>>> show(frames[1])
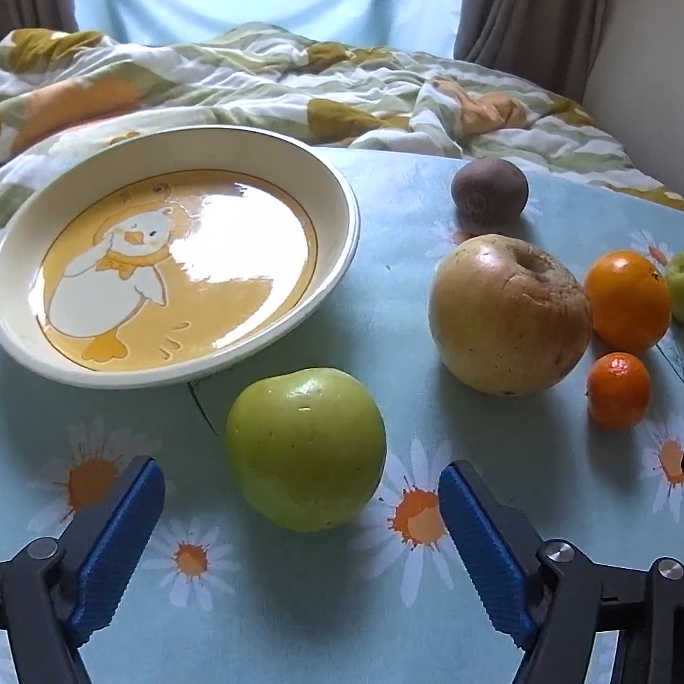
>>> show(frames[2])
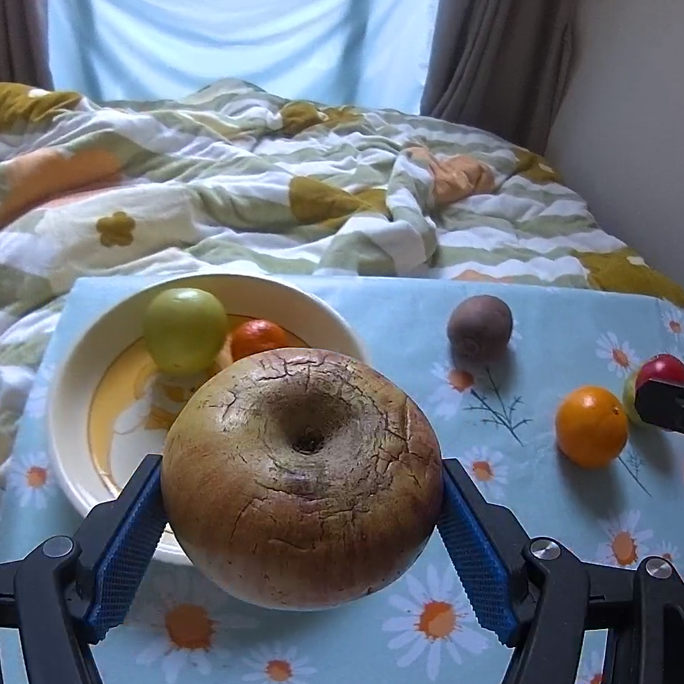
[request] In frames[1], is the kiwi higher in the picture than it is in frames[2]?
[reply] Yes
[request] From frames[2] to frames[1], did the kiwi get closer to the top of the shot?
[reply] Yes
